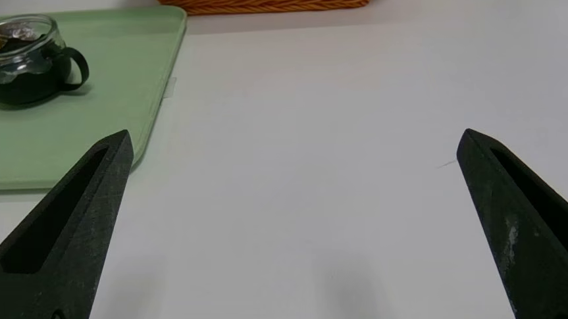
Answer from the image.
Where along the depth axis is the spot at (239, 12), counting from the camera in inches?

Maybe 17.9 in.

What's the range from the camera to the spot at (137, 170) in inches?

Looks like 10.6 in.

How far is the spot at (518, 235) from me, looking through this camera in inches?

The spot at (518, 235) sits about 3.6 in away.

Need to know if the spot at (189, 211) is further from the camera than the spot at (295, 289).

Yes

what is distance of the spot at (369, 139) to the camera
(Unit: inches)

Its depth is about 11.3 in.

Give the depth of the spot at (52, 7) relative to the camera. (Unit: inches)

The depth is 19.4 in.

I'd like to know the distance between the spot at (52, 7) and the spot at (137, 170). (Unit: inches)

About 13.5 in, straight-line.

